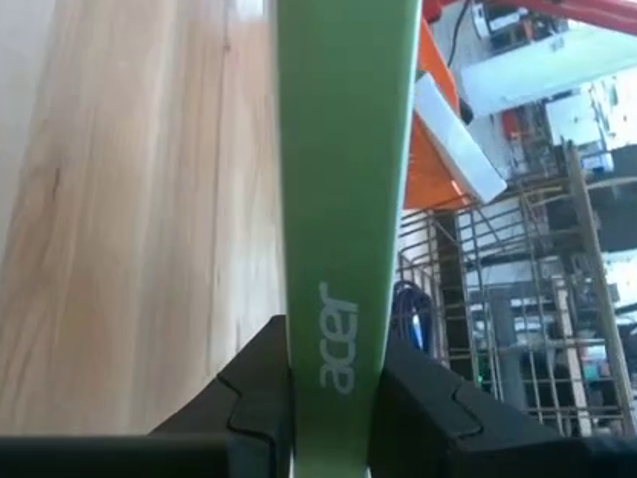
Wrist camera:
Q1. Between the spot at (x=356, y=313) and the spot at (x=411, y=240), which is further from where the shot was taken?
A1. the spot at (x=411, y=240)

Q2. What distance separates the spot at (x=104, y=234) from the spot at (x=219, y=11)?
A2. 12.8 centimetres

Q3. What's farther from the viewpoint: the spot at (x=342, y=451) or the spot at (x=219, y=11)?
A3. the spot at (x=219, y=11)

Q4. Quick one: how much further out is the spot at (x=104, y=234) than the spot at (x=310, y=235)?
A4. 7.4 centimetres

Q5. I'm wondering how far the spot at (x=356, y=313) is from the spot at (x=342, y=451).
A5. 2.8 centimetres

